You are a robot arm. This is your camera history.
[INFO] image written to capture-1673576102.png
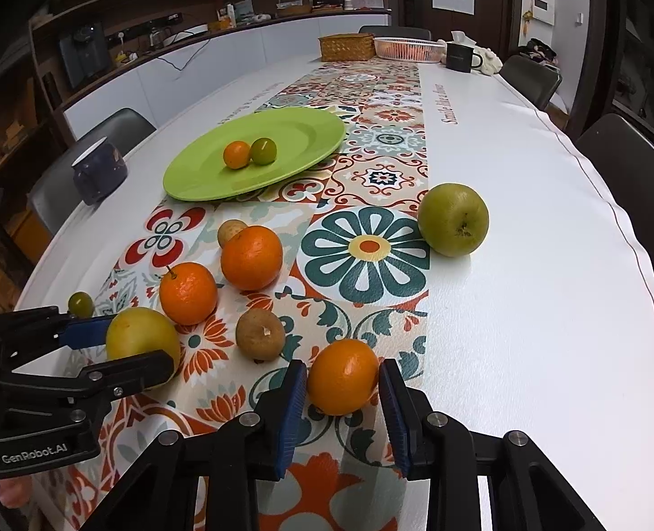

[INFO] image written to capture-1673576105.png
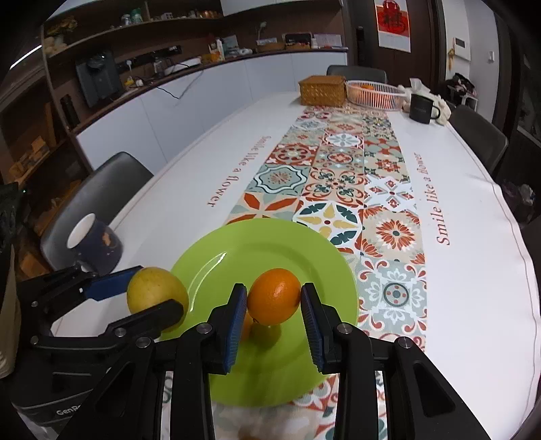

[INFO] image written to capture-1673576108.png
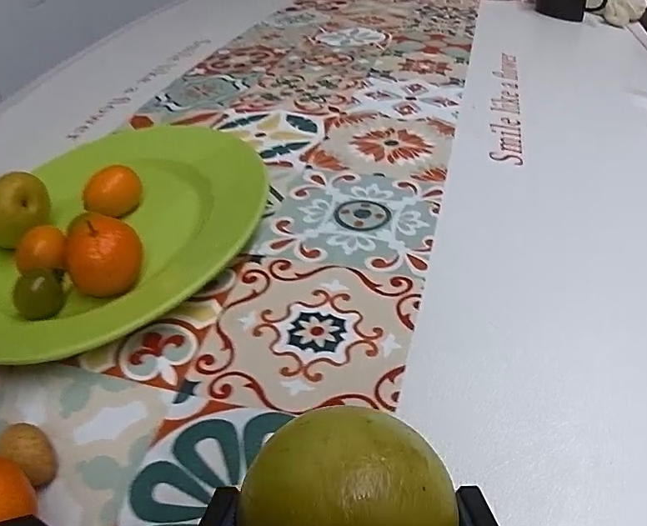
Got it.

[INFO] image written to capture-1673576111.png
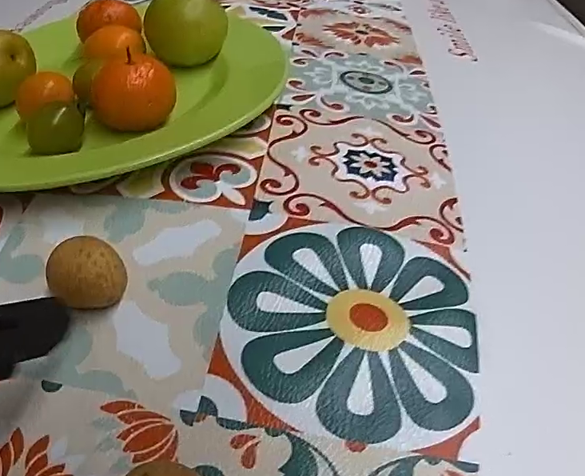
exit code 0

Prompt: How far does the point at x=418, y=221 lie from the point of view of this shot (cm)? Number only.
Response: 21.1

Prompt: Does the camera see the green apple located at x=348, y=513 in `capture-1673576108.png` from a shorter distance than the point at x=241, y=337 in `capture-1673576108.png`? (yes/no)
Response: Yes.

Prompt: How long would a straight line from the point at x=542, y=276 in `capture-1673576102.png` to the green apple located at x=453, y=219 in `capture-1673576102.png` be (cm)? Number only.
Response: 9.1

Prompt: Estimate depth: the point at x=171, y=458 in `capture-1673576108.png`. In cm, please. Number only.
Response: 18.5

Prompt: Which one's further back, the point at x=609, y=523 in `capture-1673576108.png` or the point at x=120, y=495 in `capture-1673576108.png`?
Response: point at x=120, y=495 in `capture-1673576108.png`

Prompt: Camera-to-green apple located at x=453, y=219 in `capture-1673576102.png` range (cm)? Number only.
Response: 15.4

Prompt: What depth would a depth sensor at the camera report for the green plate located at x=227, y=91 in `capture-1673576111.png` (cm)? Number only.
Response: 24.7

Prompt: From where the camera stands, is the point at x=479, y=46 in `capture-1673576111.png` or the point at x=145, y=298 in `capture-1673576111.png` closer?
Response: point at x=145, y=298 in `capture-1673576111.png`

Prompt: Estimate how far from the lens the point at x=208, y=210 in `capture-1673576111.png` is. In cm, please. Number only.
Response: 20.2

